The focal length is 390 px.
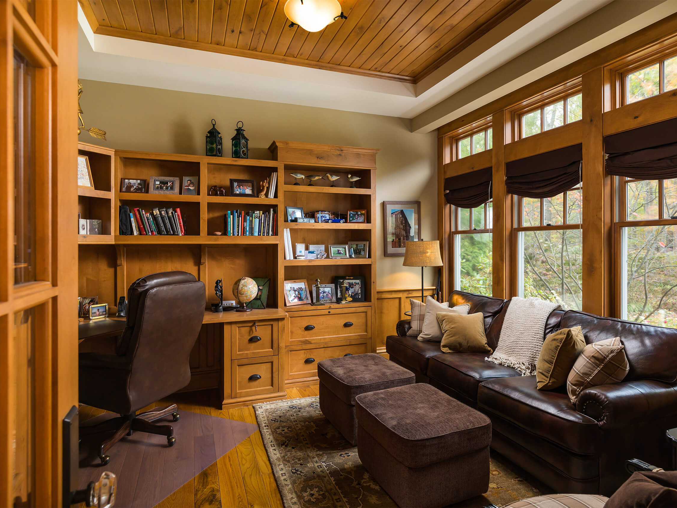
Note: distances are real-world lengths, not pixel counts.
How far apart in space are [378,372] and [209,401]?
165 centimetres

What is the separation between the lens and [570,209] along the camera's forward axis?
3.15 meters

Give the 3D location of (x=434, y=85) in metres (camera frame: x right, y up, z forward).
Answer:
(0.93, 1.63, 3.71)

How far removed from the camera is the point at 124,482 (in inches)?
86.8

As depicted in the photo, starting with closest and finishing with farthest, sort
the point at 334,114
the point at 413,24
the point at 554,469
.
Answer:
1. the point at 554,469
2. the point at 413,24
3. the point at 334,114

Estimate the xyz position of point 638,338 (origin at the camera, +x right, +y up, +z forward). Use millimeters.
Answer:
(1759, -494, 2241)

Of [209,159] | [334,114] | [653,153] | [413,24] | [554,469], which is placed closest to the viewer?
[554,469]

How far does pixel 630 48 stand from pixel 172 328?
140 inches

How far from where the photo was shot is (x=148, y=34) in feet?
10.2

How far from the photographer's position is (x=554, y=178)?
3176 mm

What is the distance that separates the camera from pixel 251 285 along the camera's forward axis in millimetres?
3630

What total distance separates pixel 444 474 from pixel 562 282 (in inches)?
82.4

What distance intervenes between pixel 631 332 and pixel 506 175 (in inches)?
73.5

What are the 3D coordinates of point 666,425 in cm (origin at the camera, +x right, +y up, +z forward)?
(174, -91, 202)

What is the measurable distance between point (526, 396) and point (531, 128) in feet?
8.17

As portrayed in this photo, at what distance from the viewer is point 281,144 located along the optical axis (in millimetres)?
3788

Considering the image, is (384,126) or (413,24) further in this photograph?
(384,126)

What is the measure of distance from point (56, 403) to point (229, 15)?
3.00 meters

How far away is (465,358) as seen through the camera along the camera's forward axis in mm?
3007

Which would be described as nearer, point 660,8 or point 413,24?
point 660,8

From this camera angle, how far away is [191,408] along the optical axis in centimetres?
326

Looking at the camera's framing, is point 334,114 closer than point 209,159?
No

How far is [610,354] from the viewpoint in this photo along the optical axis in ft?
6.97
